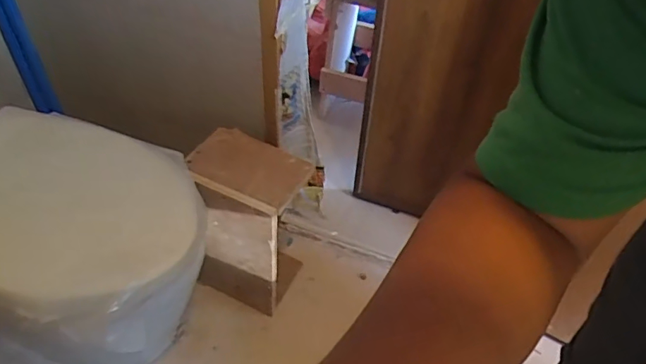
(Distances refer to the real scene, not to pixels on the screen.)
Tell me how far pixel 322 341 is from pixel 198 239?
48.1 cm

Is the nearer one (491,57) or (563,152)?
(563,152)

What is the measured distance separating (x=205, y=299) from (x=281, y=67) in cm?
59.9

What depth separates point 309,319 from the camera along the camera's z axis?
1205mm

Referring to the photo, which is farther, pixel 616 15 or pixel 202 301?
pixel 202 301

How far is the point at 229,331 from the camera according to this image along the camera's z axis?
3.845ft

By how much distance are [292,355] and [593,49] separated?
1.021 m

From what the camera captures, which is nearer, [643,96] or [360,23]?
[643,96]

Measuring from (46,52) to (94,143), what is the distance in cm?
38.3

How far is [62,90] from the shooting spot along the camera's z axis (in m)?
1.253

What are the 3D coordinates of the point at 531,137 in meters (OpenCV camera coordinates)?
(0.115, -0.024, 0.274)

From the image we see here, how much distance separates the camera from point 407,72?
3.541 ft

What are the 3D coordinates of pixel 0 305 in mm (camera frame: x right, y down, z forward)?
(-478, 182, 737)

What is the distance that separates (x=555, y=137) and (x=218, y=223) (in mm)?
851

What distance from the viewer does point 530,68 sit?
276 mm

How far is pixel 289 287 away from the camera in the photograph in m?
1.258

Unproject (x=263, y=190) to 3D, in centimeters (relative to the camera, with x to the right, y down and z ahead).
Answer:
(-11.4, 1.7, 95.4)

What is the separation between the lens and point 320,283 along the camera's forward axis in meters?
1.273

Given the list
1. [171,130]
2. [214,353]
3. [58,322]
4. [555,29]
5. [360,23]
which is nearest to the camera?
[555,29]

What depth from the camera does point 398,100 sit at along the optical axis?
114.0cm

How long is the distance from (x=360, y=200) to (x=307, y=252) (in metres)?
0.211

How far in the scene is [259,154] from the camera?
100.7cm

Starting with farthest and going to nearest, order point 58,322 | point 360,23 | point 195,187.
point 360,23, point 195,187, point 58,322
